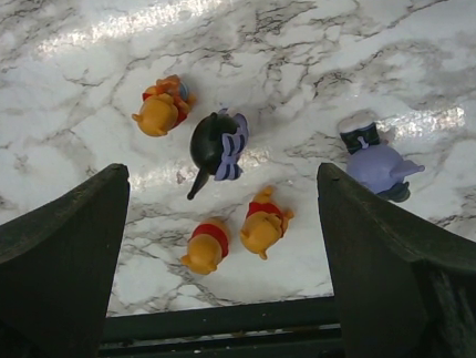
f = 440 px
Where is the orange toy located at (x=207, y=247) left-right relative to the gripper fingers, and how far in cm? 1.4cm to the left
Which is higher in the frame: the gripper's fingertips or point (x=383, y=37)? Point (x=383, y=37)
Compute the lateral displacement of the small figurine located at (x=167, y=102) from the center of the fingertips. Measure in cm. 3.7cm to the left
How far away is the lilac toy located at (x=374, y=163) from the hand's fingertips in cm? About 14.2cm
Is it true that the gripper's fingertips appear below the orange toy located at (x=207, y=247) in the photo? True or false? False
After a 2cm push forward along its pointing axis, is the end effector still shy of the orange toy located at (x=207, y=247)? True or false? True
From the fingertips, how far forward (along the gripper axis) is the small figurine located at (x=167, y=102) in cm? About 10.1cm
